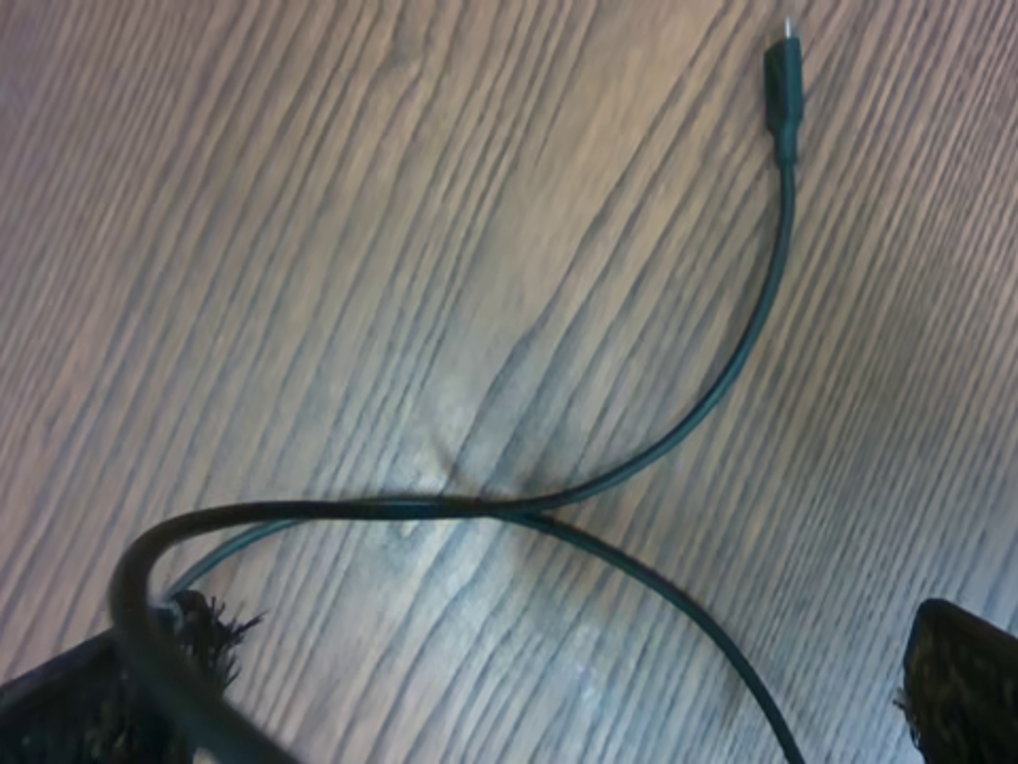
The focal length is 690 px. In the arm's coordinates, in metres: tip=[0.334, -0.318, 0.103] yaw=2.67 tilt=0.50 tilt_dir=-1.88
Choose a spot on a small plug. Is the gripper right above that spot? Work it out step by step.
Small plug: pixel (785, 51)
Going straight down, the gripper lands at: (610, 520)
Gap right in the picture ≈ 0.053 m
Gap up in the picture ≈ 0.139 m
Picture right, in the arm's axes = (cos(yaw), sin(yaw)) = (cos(2.67), sin(2.67)) = (-0.891, 0.454)
Picture up, in the arm's axes = (-sin(yaw), cos(yaw)) = (-0.454, -0.891)
Move = gap right × picture right + gap up × picture up = 0.053 × (-0.891, 0.454) + 0.139 × (-0.454, -0.891) = (-0.110, -0.100) m
Goal = tip + move = (0.334, -0.318) + (-0.110, -0.100) = (0.224, -0.418) m
Length of the move = √((-0.110)² + (-0.100)²) = 0.149 m
Lined up (within 0.02 m)? 0.149 ≥ 0.02, so no
